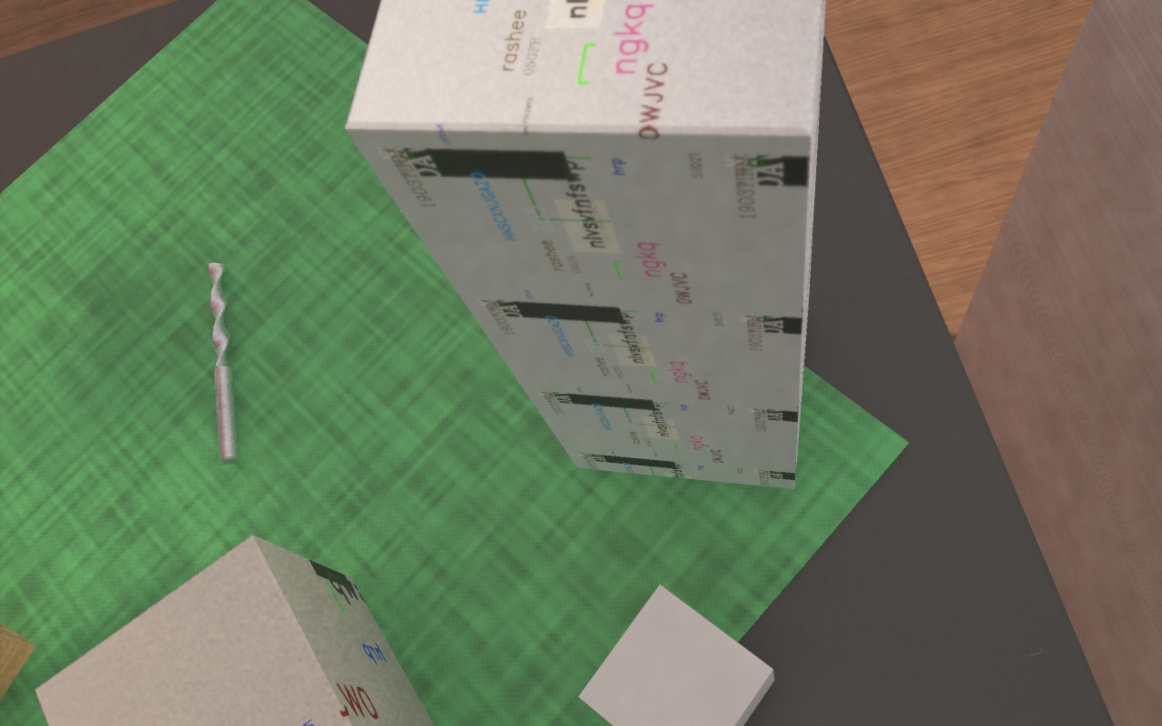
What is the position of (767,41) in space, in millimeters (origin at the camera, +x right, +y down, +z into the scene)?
(28, -48, 143)

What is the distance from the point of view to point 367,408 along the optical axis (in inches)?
13.88

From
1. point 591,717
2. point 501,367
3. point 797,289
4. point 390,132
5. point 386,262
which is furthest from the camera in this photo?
point 386,262

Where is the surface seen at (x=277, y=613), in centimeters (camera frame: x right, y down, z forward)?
(-8.0, 6.6, 25.6)

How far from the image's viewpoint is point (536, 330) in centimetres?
22.0

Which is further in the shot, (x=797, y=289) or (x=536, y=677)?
(x=536, y=677)

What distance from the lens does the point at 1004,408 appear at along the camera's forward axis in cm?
100.5

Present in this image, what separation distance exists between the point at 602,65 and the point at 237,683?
189 millimetres

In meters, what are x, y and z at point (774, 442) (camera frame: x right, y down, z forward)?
(0.054, 0.022, 0.269)

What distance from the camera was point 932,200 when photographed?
120.5cm

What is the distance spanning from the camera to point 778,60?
14.2cm

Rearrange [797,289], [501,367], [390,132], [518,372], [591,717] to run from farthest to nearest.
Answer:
1. [501,367]
2. [591,717]
3. [518,372]
4. [797,289]
5. [390,132]

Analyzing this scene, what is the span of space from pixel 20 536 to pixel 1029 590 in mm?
349

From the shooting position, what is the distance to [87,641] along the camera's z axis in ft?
1.111

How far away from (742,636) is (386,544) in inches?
4.84

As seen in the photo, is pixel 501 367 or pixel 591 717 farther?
pixel 501 367

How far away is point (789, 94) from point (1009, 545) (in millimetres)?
208

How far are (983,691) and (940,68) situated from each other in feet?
3.804

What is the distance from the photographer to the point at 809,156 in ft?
0.464

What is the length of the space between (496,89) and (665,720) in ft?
0.585

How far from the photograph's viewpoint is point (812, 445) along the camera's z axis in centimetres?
31.6

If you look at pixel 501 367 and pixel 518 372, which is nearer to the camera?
pixel 518 372

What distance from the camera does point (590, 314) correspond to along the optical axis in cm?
20.6
